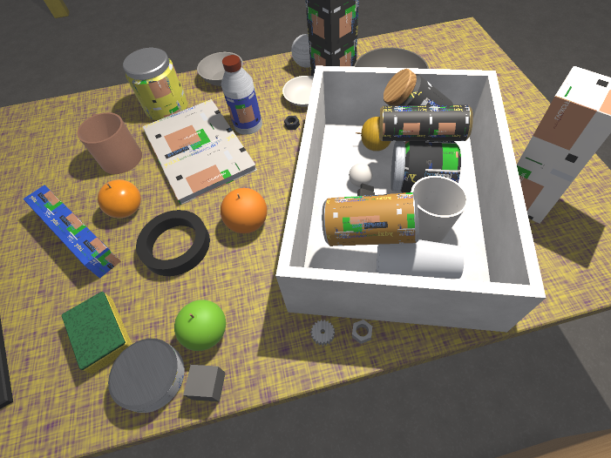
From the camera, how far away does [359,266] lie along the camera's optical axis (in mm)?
580

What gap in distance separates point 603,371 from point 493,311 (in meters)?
0.963

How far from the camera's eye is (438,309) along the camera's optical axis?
0.477 meters

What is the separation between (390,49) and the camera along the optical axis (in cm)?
78.9

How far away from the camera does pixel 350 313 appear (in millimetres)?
528

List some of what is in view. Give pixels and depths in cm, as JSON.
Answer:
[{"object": "bottle", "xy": [241, 97], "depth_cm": 67.9}, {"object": "mug", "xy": [112, 149], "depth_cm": 67.7}, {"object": "nut", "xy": [362, 338], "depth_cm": 51.2}]

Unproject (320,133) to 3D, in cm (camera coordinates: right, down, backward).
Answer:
(2.7, -16.8, -67.6)

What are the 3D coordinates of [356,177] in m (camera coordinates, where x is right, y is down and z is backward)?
(0.085, -0.086, -0.632)

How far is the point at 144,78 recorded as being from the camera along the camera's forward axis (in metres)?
0.707

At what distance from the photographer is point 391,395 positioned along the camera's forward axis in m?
1.120

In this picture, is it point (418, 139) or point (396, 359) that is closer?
point (396, 359)

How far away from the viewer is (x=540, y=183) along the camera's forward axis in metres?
0.541

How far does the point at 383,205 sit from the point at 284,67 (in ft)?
1.726

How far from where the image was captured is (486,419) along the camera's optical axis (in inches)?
41.99

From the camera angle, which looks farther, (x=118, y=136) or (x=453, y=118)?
(x=118, y=136)

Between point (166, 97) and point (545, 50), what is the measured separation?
2014 millimetres

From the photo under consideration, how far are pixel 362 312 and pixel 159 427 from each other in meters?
0.289

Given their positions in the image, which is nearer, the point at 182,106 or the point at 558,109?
the point at 558,109
